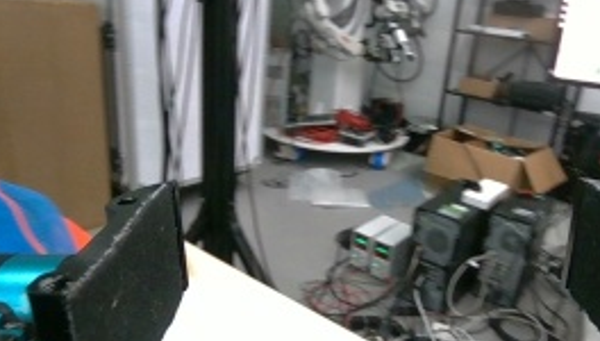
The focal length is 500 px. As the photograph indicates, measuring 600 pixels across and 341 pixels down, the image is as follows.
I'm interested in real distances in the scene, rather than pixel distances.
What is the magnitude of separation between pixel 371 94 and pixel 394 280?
218.4 cm

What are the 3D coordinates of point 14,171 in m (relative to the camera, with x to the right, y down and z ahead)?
(-1.003, 0.006, 1.782)

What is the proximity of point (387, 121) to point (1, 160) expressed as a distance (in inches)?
89.27

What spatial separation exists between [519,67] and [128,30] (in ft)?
7.863

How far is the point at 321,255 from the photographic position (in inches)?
79.46

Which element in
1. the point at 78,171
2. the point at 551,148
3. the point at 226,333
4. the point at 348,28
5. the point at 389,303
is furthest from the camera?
the point at 348,28

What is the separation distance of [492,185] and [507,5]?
6.087 ft

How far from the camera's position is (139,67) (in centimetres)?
193.8

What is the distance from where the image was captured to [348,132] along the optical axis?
120.15 inches

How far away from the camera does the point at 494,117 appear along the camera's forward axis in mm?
3187

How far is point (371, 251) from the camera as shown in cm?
186.2

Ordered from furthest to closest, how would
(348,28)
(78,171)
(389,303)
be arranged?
1. (348,28)
2. (78,171)
3. (389,303)

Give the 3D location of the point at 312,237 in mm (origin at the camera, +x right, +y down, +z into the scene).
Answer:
(58, 297, 2169)

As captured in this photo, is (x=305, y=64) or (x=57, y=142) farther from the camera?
(x=305, y=64)

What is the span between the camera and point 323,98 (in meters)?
3.263

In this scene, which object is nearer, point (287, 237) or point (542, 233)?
point (542, 233)

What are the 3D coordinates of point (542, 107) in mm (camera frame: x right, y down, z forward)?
(1399, -360, 2798)

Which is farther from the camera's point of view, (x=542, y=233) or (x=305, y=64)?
(x=305, y=64)

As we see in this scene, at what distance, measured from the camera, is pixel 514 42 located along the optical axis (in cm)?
313.0

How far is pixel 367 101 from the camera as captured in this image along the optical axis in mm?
3616

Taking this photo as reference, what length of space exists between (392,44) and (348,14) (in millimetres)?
333

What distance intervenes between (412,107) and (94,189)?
2.383m

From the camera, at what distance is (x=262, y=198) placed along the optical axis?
2518 millimetres
